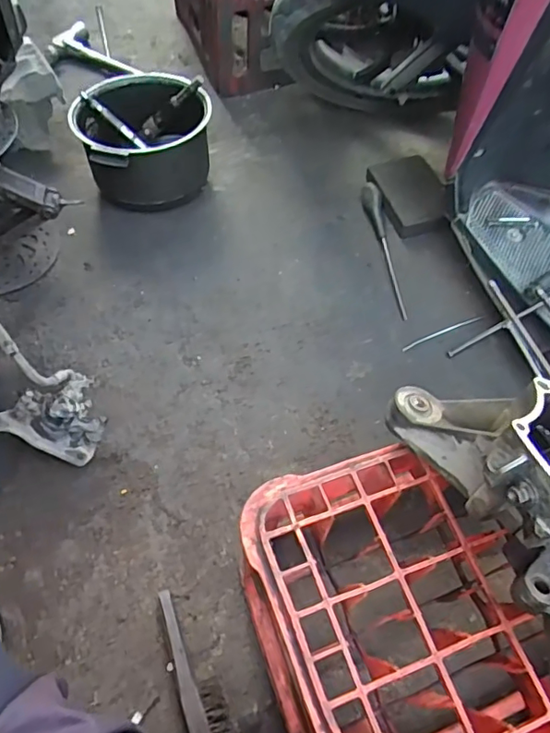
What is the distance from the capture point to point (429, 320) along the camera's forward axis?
2.958 ft

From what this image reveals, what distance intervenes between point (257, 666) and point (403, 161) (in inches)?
36.55

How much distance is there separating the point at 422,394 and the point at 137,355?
1.620ft

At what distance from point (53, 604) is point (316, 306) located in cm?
57.8

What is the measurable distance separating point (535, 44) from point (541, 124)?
0.558ft

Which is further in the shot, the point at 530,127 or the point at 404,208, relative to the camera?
the point at 404,208

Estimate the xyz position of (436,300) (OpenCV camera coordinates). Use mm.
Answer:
(273, -111, 919)

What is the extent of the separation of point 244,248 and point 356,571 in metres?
0.58

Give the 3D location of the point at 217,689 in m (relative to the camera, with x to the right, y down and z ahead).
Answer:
(-0.063, 0.352, 0.595)

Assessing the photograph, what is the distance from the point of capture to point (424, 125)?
1185 mm

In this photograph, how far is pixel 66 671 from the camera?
61.7 centimetres

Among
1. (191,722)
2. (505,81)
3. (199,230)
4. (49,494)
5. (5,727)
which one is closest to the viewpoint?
(5,727)

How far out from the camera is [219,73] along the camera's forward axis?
1.19 m

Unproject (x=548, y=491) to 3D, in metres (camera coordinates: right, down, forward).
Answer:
(0.178, 0.081, 0.354)

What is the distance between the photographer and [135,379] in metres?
0.82

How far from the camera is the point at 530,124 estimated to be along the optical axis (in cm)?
74.2

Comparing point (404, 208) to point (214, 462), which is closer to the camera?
point (214, 462)

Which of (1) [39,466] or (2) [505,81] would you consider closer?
(2) [505,81]

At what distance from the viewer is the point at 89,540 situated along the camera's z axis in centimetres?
69.7

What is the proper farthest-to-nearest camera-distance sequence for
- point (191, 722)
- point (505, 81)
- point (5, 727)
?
point (505, 81) → point (191, 722) → point (5, 727)

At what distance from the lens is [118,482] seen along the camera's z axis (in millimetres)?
737

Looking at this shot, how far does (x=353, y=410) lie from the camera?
32.15 inches

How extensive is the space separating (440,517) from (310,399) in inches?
14.04
